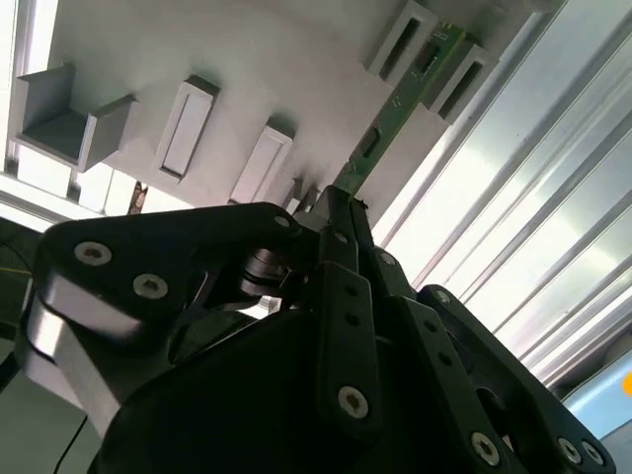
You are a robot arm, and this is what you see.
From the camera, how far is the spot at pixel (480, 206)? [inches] ~9.9in
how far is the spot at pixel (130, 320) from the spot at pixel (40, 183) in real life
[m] ~0.241m
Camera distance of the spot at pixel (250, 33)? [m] ~0.197m
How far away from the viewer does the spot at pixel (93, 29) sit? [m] ~0.198m
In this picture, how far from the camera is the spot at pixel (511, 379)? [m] ~0.098m
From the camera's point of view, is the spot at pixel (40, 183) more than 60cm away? nope
